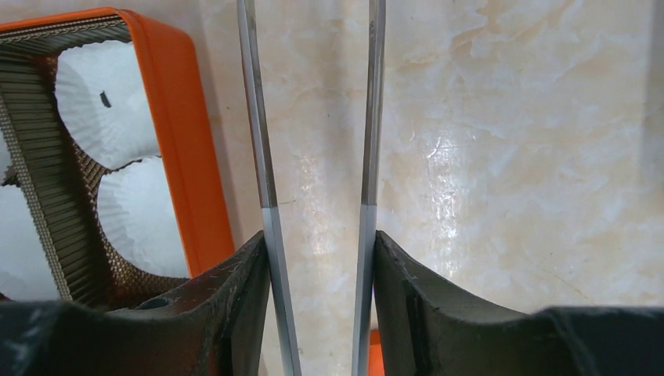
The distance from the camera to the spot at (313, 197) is 24.7 cm.
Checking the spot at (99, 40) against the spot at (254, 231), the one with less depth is the spot at (99, 40).
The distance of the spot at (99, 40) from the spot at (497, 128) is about 25.7 cm.
